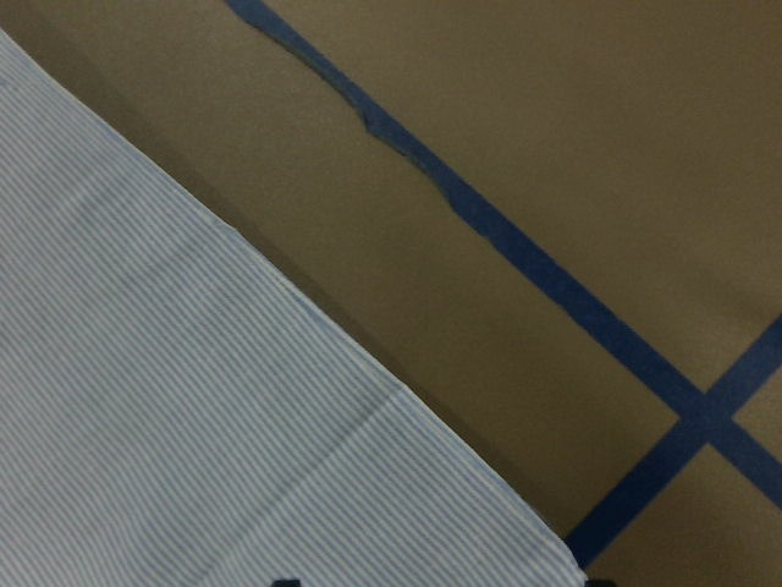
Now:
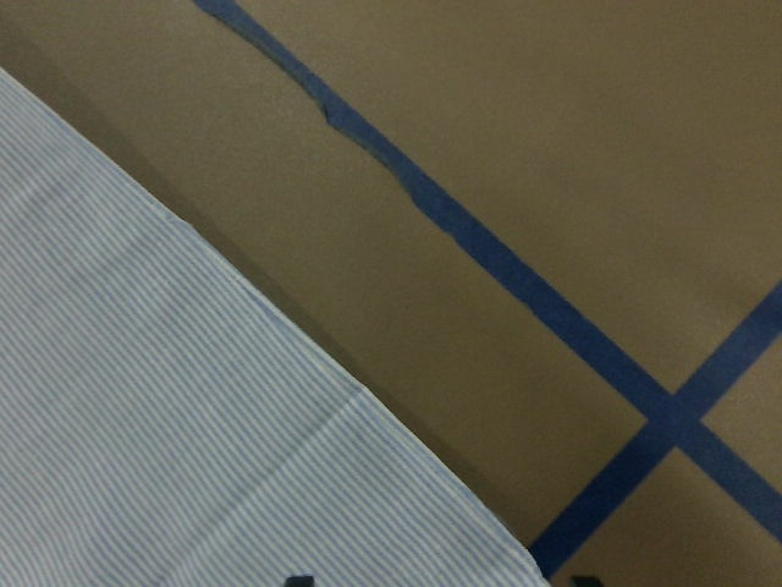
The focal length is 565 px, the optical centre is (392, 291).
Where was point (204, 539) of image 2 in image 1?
[251, 530]
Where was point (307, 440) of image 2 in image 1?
[349, 436]
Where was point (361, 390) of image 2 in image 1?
[400, 388]
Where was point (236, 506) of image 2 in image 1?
[281, 499]
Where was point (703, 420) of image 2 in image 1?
[734, 417]
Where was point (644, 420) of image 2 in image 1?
[676, 417]
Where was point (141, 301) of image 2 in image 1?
[188, 302]
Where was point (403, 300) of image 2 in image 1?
[441, 301]
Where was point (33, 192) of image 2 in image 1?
[83, 198]
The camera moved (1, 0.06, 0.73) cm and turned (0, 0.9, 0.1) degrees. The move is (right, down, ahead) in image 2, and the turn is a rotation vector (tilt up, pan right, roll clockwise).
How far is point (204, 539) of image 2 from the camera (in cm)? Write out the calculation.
In image 1: (251, 530)
Lens distortion: small
With the camera's turn undone = (251, 530) rotated by (0, -0.9, -0.1) degrees = (242, 531)
Shift in x = 242 - 204 = 38 px
Pixels from centre = 242 - 392 = -150 px
Depth = (focal length × move right - pixels from centre × move ahead) / shift = (565 × 1 - (-150) × 0.73) / 38 = (565 - (-109.5)) / 38 = 674.5 / 38 = 17.8 cm
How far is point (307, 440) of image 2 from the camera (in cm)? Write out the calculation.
In image 1: (349, 436)
Lens distortion: small
With the camera's turn undone = (349, 436) rotated by (0, -0.9, -0.1) degrees = (340, 436)
Shift in x = 340 - 307 = 33 px
Pixels from centre = 340 - 392 = -52 px
Depth = (focal length × move right - pixels from centre × move ahead) / shift = (565 × 1 - (-52) × 0.73) / 33 = (565 - (-37.96)) / 33 = 602.96 / 33 = 18.3 cm
